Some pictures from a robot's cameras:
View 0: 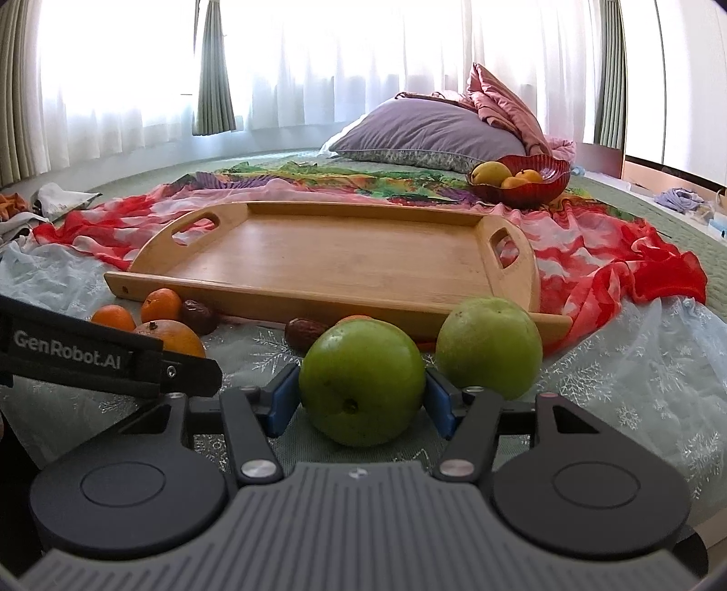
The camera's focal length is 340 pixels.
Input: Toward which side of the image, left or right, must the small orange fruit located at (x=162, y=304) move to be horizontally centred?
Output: right
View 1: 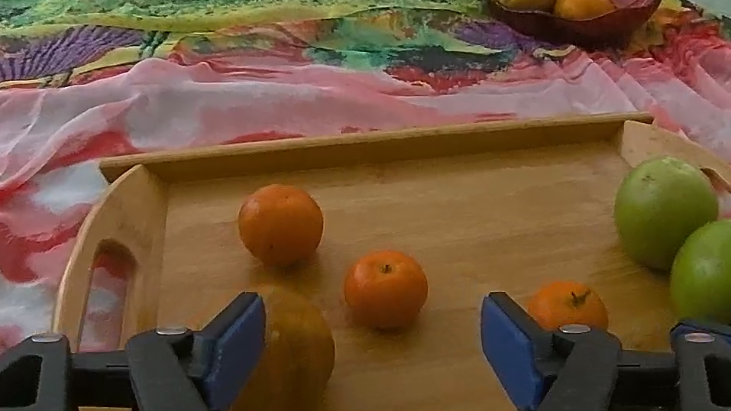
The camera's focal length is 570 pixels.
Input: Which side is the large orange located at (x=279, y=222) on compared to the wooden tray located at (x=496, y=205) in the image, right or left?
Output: left
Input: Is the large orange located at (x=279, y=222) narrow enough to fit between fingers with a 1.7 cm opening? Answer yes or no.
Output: no
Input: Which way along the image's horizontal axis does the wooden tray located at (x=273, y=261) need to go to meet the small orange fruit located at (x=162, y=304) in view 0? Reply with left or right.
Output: left
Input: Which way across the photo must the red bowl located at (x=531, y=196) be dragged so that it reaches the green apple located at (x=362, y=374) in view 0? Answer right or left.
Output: left
